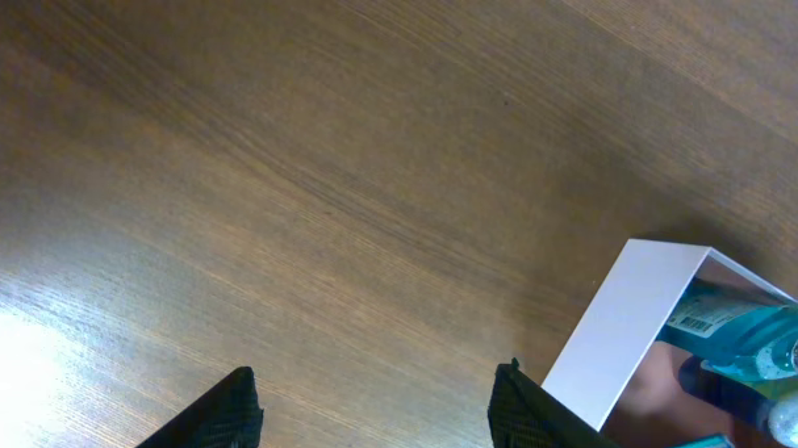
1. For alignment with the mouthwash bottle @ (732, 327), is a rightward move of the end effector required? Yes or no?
yes
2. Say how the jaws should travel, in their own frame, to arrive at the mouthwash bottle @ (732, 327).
10.3 in to the right, 4.9 in down, 7.1 in forward
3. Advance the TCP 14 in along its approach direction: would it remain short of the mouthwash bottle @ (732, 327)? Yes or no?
no
